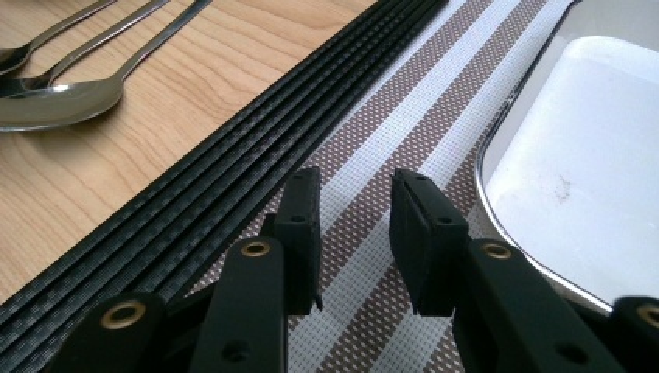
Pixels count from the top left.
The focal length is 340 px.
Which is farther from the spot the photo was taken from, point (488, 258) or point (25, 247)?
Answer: Point (25, 247)
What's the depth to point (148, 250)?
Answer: Approximately 10.5 cm
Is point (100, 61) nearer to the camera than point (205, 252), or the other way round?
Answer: Point (205, 252)
